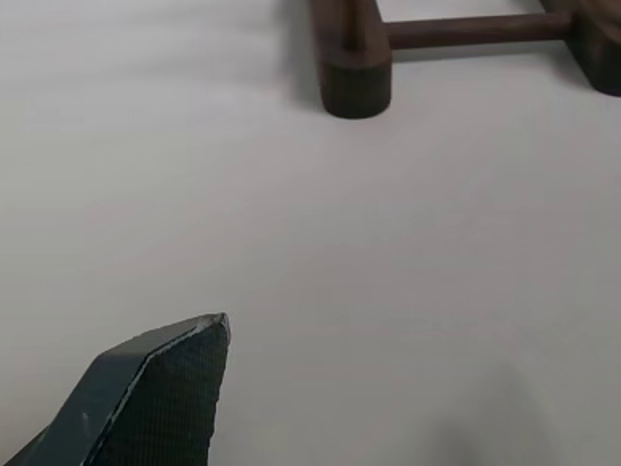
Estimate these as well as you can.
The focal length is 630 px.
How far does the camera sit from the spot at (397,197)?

Roughly 17.7 cm.

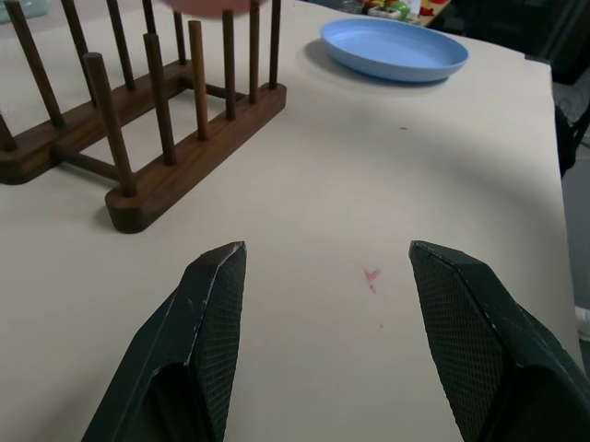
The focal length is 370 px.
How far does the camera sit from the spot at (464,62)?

Roughly 44.1 cm.

